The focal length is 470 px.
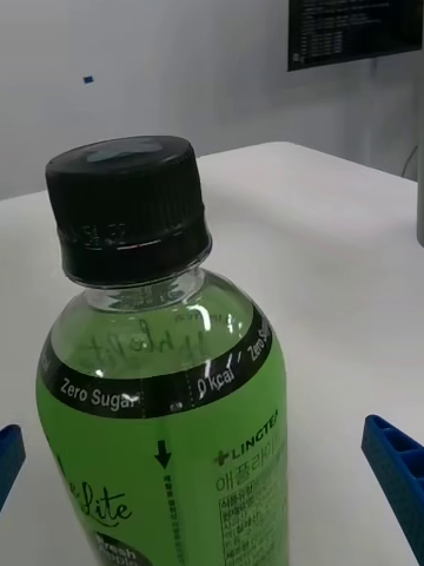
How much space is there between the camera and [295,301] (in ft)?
1.402

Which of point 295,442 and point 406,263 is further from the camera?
point 406,263

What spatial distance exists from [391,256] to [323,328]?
5.92 inches

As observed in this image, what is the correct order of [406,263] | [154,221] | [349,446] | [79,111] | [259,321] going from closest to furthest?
[154,221] → [259,321] → [349,446] → [406,263] → [79,111]

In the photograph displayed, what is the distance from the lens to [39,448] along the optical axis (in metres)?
0.291

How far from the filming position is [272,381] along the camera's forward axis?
105mm

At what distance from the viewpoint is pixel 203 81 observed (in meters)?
1.722

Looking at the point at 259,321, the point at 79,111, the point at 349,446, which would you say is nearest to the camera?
the point at 259,321

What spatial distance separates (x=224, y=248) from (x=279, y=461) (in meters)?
0.434

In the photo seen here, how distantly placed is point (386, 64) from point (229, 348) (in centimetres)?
226.4

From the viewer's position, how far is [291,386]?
327 millimetres

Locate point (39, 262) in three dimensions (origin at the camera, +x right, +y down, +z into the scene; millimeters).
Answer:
(-207, -25, 550)

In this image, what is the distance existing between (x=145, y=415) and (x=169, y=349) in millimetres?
14

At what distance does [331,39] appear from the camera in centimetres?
149.0

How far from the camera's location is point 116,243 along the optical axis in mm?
86

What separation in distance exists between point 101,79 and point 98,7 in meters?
0.210

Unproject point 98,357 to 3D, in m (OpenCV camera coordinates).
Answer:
(-0.023, 0.015, 0.094)

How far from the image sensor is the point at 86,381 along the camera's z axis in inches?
3.68

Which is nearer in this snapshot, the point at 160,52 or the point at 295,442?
the point at 295,442

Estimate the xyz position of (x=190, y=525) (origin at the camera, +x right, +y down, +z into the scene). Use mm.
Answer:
(-5, 54, 101)

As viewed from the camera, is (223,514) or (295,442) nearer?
(223,514)

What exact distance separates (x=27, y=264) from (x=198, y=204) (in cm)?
50.1

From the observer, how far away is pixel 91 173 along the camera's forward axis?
0.082 metres
